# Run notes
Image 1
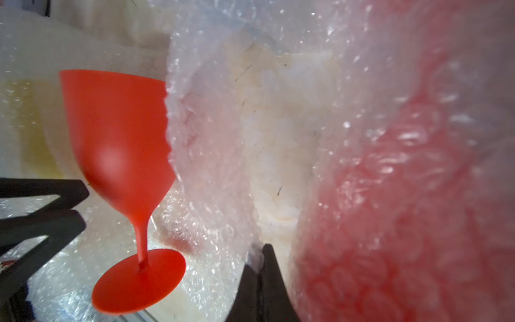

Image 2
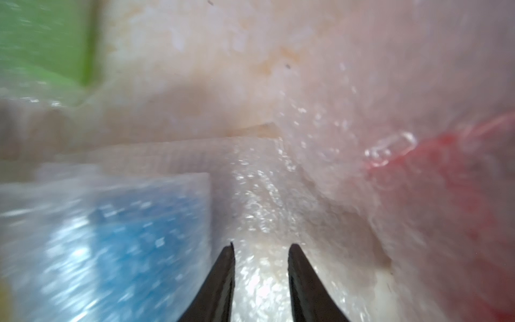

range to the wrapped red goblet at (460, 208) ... 4.1 inches.
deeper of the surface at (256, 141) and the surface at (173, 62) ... The surface at (173, 62).
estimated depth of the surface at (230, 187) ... 5.8 inches.
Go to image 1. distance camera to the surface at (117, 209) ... 6.0 inches.
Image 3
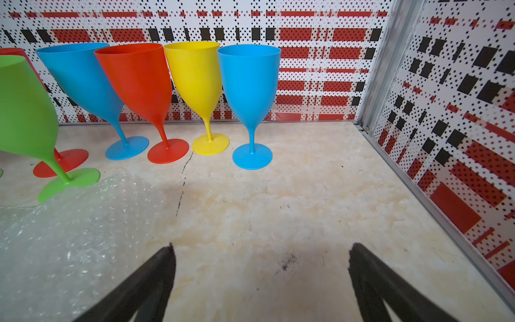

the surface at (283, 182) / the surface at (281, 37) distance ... 11.7 inches.
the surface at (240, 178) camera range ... 11.9 inches.
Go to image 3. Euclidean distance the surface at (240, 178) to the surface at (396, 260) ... 8.8 inches.
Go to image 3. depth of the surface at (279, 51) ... 9.6 inches.
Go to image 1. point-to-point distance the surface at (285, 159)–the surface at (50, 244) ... 6.5 inches.
